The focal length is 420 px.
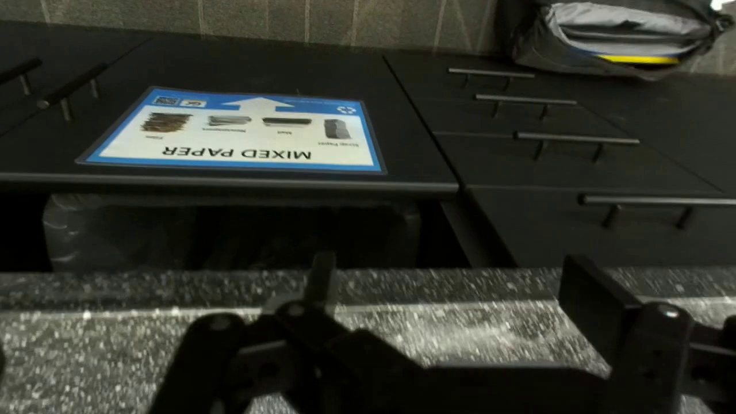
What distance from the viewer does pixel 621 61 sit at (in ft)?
2.888

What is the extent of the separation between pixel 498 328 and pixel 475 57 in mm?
850

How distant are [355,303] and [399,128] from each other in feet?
1.091

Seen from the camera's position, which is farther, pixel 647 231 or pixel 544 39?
pixel 544 39

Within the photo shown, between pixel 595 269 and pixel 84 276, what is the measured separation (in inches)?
10.42

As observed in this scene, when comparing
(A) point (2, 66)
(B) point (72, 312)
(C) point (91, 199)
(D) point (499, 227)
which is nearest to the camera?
(B) point (72, 312)

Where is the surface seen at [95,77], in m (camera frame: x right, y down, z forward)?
(-0.335, -0.161, 0.514)

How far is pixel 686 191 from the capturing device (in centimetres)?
46.7

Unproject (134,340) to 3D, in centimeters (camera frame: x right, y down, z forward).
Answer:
(-13.4, 7.5, 24.1)

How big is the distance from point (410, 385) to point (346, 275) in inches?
7.59

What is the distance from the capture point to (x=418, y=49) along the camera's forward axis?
3.306 feet

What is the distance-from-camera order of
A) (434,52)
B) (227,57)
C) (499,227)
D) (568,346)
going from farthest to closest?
(434,52) → (227,57) → (499,227) → (568,346)

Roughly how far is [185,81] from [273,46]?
279 mm

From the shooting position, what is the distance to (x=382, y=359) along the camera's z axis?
0.088 m

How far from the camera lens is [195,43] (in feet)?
2.606

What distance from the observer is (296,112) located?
54.8 centimetres

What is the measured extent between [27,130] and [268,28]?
2.026ft

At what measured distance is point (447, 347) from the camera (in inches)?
11.16

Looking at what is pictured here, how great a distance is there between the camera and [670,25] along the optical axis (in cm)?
86.7

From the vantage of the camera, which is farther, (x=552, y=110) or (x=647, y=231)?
(x=552, y=110)

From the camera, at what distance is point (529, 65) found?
0.870m

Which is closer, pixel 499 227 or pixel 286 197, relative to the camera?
pixel 499 227

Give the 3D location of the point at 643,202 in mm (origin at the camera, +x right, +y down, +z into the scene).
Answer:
(254, -7, 393)
